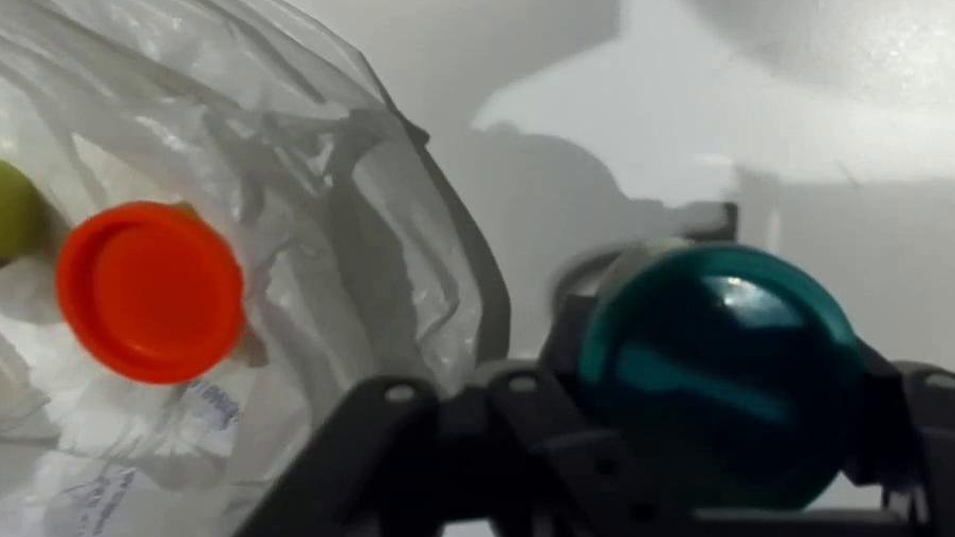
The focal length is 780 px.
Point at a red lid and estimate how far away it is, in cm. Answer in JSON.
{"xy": [149, 275], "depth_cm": 21.1}
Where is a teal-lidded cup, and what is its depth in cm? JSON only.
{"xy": [718, 370], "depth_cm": 13.7}
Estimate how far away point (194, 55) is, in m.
0.219
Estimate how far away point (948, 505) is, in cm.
8.9
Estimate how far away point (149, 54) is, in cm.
21.7
